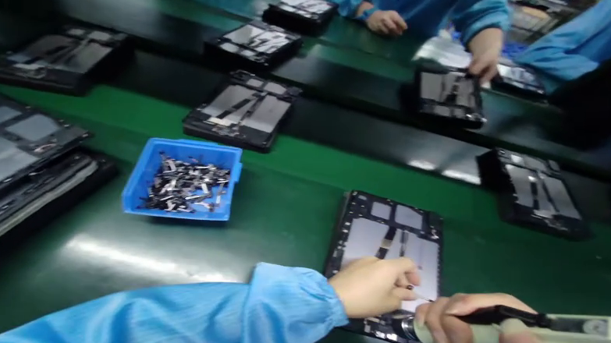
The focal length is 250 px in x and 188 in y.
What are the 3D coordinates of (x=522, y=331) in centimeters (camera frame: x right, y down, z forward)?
(11.7, 11.6, 13.3)

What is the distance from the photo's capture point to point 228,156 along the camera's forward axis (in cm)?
34.9

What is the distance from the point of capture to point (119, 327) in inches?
5.60

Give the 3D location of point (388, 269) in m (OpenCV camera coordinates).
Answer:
(0.085, 0.134, 0.248)

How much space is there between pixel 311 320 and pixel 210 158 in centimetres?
29.2

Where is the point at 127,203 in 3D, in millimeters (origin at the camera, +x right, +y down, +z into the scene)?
(-204, 48, 255)

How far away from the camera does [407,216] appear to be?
390mm

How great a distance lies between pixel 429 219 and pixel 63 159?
0.503m

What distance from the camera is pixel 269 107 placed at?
19.76 inches

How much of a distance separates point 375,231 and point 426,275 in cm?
9.7

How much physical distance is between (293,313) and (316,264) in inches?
5.09

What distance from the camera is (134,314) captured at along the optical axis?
153 mm

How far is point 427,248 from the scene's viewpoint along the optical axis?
35.6 centimetres

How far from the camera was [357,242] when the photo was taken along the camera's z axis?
327 mm

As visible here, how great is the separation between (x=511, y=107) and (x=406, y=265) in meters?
0.908

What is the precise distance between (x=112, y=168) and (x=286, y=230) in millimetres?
263

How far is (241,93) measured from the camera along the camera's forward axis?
0.511 meters

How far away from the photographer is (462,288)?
0.359 metres
